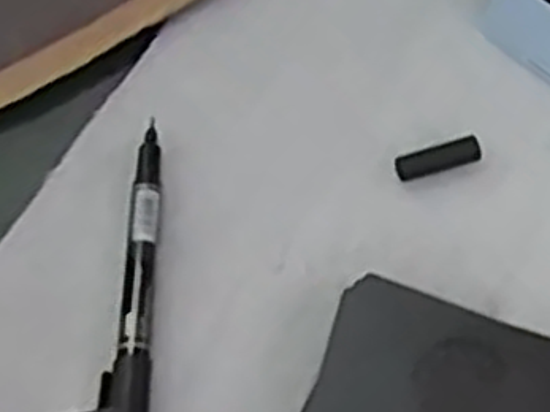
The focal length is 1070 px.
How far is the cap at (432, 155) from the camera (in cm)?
38.2
